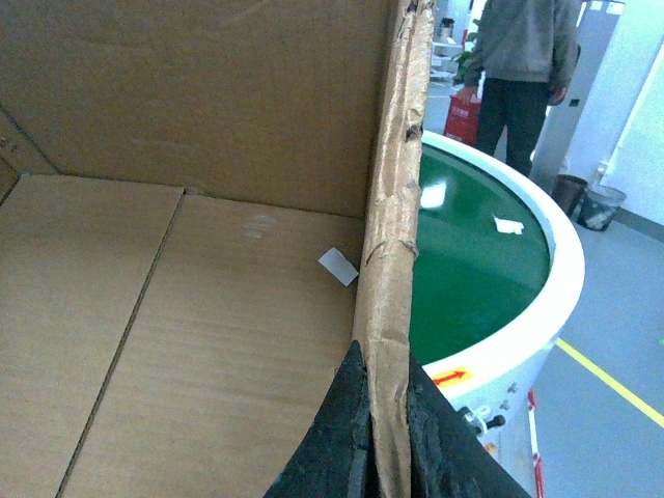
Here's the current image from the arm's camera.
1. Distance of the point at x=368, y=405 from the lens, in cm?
About 7.4cm.
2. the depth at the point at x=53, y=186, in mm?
Roughly 343mm from the viewpoint.
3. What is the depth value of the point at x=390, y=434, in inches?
It's about 2.9in away.
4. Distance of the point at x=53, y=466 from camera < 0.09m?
nope
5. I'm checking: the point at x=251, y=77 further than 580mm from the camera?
nope
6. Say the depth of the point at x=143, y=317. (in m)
Maybe 0.282m.
